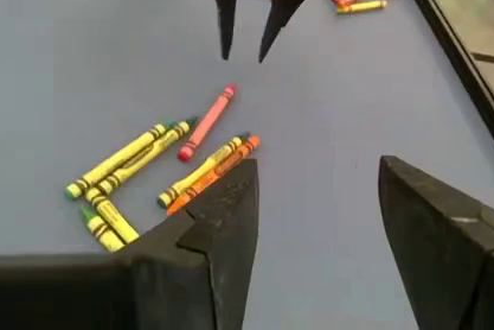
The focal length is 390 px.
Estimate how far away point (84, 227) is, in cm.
23.4
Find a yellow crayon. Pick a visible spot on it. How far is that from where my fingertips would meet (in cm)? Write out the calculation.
Where the fingertips would meet: at (318, 181), depth ~ 10.9 cm
Yellow crayon: at (82, 185), depth ~ 24.2 cm
Forward = object depth - fingertip depth = 24.2 - 10.9 = 13.3 cm
Right of the fingertips ~ -13.5 cm
Down from the fingertips ~ 2.6 cm
Distance = sqrt(forward**2 + right**2 + down**2) = sqrt(13.3**2 + (-13.5)**2 + 2.6**2) = 19.1 cm
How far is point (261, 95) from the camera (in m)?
0.349
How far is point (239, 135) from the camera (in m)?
0.312
